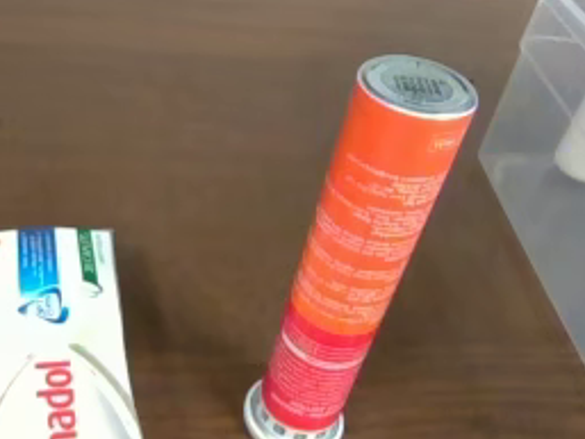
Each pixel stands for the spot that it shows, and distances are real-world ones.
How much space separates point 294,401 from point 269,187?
0.495 ft

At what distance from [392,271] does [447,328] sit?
4.90 inches

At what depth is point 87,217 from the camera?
32.5cm

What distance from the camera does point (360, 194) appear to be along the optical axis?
0.616 ft

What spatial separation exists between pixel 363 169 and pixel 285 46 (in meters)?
0.320

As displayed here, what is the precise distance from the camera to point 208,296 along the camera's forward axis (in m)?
0.304

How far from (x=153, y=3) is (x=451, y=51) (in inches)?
8.00

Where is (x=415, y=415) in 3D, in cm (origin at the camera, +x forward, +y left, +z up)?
(28.3, -4.3, -7.2)

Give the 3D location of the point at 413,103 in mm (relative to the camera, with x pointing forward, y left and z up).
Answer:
(174, -26, 26)

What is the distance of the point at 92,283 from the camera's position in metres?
0.256

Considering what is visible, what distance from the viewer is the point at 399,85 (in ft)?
0.588

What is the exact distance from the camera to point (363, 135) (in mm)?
180

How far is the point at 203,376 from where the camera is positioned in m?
0.272

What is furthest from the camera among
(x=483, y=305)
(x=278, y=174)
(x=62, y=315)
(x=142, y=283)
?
(x=278, y=174)

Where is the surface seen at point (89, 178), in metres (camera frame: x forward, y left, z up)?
(0.345, 0.097, 0.020)

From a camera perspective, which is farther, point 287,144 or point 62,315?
point 287,144

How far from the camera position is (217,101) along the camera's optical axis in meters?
0.423

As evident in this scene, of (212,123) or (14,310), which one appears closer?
(14,310)

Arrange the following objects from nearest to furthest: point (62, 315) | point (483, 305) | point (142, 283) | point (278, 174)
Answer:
point (62, 315) < point (142, 283) < point (483, 305) < point (278, 174)

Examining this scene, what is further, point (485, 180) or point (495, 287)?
point (485, 180)

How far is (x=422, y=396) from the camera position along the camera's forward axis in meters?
0.290

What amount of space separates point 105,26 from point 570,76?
0.887ft

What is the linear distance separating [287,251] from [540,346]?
109 millimetres
